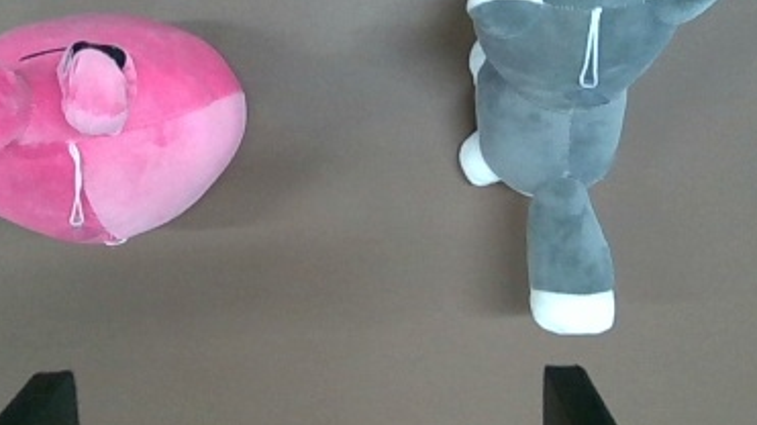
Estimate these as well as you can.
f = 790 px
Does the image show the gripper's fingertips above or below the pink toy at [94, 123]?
Below
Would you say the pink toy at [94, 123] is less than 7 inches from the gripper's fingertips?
No
